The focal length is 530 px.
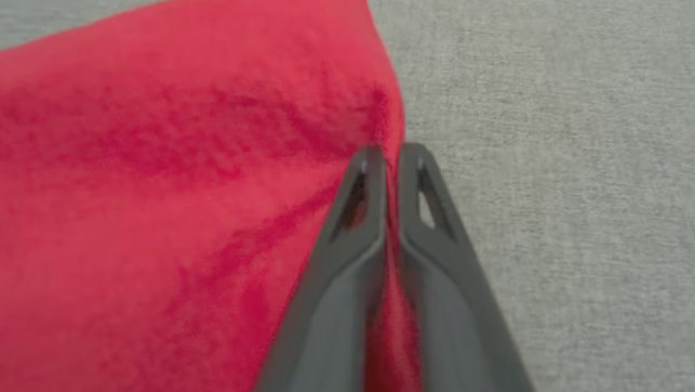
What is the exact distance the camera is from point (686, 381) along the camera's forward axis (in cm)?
14.1

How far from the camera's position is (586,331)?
14.7 cm

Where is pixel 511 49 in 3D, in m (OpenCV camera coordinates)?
(0.066, -0.059, 0.207)

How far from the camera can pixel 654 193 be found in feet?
0.567

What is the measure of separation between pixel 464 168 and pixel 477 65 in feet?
0.168

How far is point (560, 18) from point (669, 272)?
0.118 metres

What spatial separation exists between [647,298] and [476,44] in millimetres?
110

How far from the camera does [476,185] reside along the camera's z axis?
0.170 metres

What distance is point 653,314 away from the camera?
150 millimetres

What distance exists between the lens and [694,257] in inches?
6.35

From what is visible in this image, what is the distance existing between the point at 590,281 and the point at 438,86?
0.272ft

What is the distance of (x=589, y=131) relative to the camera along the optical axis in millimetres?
186

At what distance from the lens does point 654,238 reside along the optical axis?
16.4cm

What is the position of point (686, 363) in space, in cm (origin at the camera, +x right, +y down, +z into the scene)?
(9.0, 4.4, 14.4)

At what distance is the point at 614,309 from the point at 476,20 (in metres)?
0.126

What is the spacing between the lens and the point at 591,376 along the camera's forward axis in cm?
14.1

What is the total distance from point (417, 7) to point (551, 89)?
0.217 feet

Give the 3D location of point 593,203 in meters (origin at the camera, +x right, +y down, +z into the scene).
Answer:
(0.079, 0.002, 0.169)
